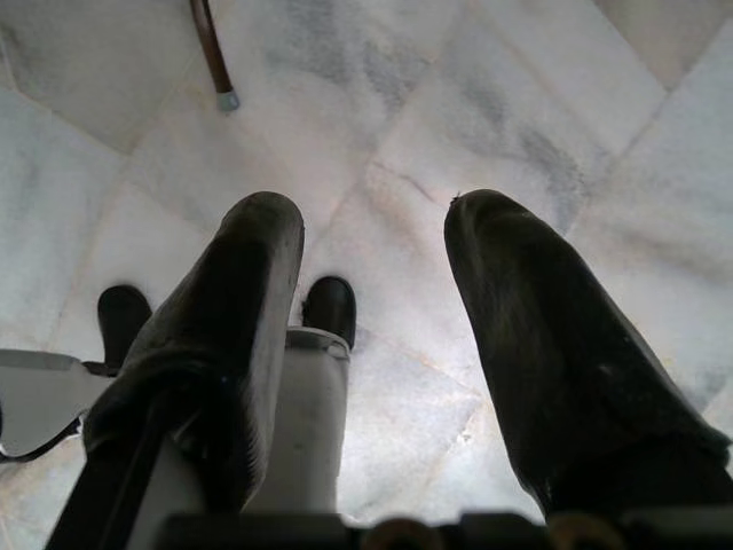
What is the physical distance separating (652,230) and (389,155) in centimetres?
39.1

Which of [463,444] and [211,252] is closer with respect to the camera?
[211,252]

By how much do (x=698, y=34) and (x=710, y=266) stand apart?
0.325 metres

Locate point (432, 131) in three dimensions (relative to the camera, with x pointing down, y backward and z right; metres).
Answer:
(-0.188, -0.627, 0.094)

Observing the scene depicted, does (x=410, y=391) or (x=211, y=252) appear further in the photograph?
(x=410, y=391)

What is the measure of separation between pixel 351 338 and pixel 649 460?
21.94 inches

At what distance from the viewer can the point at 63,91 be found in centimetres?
62.0

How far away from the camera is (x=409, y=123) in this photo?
62.6 centimetres

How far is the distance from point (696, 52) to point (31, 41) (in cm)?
91.1

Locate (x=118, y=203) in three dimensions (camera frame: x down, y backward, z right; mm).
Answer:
(-90, -629, -336)

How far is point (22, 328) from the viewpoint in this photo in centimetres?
63.6

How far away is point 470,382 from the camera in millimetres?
654

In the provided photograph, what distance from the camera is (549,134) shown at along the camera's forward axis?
2.069ft

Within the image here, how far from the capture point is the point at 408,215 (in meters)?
0.634

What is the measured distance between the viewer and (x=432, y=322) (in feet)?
2.121

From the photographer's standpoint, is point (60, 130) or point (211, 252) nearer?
point (211, 252)

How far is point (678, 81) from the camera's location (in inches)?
25.03

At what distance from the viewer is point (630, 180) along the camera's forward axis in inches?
25.26

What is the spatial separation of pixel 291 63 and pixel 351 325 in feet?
1.196

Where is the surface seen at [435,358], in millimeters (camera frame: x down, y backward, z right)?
(126, -650, 102)

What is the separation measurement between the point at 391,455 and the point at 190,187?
47.0 cm
